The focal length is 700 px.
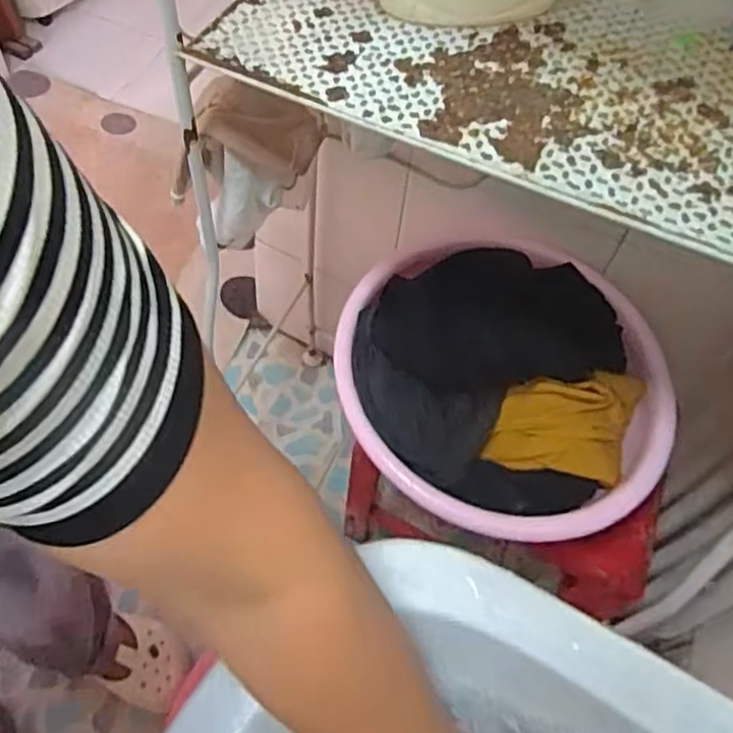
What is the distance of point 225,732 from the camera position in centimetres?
43.0

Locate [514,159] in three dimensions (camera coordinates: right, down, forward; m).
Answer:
(0.096, -0.141, 0.459)

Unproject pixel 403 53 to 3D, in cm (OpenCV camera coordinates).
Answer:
(2.9, -24.5, 50.7)

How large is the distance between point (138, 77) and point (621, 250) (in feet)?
4.01

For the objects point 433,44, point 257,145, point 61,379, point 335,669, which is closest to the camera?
point 61,379

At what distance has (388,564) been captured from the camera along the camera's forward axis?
45.7 cm

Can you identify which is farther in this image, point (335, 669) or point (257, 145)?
point (257, 145)

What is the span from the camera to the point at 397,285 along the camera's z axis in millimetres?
817

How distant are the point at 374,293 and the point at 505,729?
452mm

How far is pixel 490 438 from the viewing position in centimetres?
76.5

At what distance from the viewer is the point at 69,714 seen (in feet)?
3.73

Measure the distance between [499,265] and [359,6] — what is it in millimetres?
358

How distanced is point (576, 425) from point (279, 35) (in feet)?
1.59

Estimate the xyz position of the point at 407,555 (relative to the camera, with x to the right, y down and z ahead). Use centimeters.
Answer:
(1.9, 10.1, 46.0)

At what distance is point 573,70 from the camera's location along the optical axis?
503 millimetres

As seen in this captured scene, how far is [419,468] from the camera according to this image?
0.75m

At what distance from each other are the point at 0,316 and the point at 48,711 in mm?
1186

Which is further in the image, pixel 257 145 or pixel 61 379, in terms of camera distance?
pixel 257 145

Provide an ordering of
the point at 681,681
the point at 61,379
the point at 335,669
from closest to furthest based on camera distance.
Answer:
the point at 61,379
the point at 335,669
the point at 681,681

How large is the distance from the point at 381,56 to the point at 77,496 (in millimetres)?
421

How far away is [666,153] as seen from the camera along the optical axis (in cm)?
47.4

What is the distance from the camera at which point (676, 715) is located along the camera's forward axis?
447 millimetres

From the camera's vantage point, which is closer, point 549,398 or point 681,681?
point 681,681
